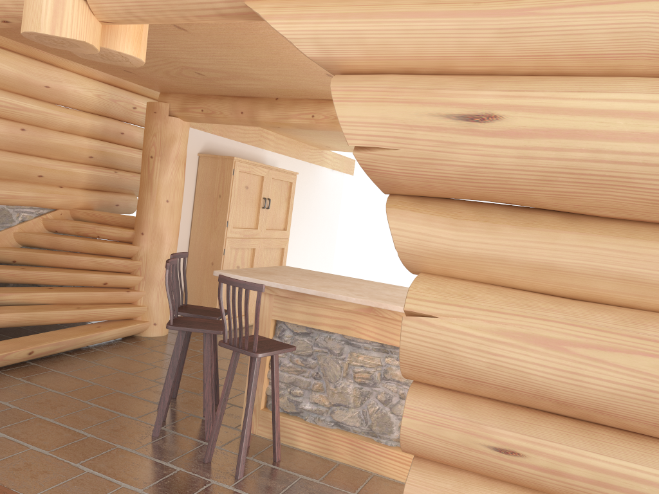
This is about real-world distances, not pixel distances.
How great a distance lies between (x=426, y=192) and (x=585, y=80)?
72 centimetres

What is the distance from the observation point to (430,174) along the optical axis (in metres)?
2.26

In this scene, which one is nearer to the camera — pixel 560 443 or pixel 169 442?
pixel 560 443

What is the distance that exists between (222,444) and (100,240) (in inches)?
152

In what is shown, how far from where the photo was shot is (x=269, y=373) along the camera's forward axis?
4.56 metres

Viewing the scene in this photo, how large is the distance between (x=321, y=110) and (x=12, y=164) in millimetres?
3669

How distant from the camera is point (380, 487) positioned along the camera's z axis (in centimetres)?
394

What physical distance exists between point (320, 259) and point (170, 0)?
9171 millimetres

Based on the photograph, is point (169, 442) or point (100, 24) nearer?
point (100, 24)

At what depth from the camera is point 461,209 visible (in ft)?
7.76

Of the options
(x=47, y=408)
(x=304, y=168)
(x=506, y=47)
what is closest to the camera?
(x=506, y=47)

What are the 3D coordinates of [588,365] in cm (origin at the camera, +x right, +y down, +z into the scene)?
(91, 42, 201)

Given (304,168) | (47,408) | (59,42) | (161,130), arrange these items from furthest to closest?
(304,168) → (161,130) → (47,408) → (59,42)

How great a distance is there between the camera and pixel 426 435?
7.47 feet

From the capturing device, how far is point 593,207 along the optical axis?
6.94ft

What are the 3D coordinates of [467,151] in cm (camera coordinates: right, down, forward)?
(52, -36, 216)

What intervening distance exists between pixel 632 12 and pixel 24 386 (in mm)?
5170

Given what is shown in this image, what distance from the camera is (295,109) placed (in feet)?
20.6

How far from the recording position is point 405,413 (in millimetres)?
2323

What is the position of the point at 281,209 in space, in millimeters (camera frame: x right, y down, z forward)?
(-756, -594, 9004)

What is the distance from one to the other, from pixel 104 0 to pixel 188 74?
108 inches

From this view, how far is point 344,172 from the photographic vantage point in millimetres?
12420
